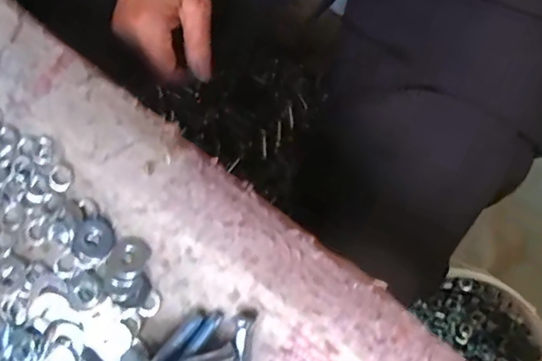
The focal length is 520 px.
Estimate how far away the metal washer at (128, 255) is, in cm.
29.6
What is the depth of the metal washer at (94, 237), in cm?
30.0
